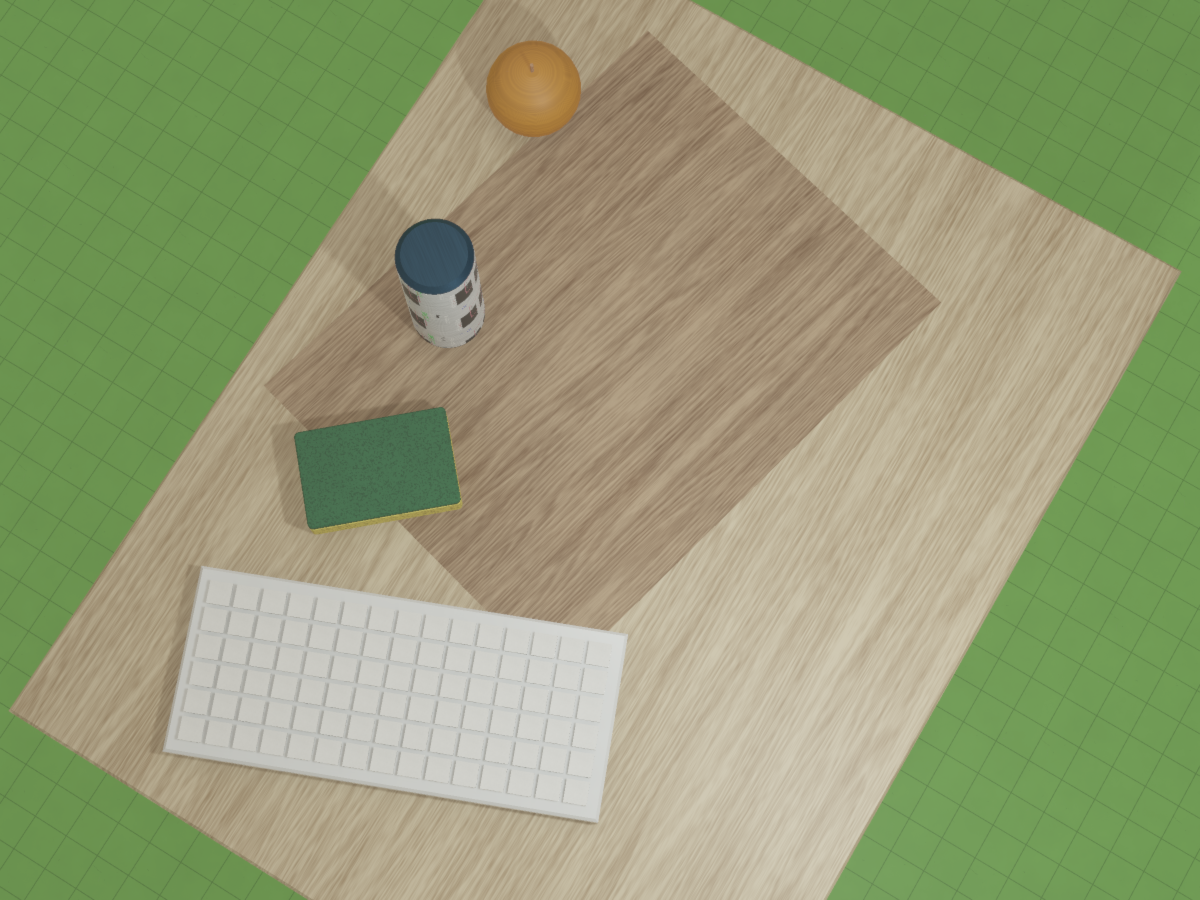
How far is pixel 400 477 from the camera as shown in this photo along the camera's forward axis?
1443 millimetres

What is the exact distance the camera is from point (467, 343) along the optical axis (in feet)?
4.894

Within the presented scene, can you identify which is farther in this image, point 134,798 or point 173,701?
point 134,798

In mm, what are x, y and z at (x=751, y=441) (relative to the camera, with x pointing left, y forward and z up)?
(-108, 1474, 6)

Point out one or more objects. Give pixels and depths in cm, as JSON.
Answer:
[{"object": "keyboard", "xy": [397, 694], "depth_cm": 141.6}]

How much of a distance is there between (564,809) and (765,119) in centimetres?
52.6

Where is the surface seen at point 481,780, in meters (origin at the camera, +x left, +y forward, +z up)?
(0.080, 1.402, -0.224)

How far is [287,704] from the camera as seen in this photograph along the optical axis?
141.5 centimetres

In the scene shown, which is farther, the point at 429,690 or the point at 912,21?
the point at 912,21

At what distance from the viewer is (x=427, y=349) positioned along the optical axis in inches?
58.69

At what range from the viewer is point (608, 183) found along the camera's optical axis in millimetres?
1520

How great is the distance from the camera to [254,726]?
1.414 metres

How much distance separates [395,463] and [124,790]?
90.2 cm

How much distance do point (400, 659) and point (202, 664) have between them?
0.446 feet

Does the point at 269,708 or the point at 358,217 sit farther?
the point at 358,217

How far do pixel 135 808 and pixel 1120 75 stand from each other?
137.1 cm

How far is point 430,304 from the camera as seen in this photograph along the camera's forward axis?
138.6 cm

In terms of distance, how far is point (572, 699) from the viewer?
4.643 ft
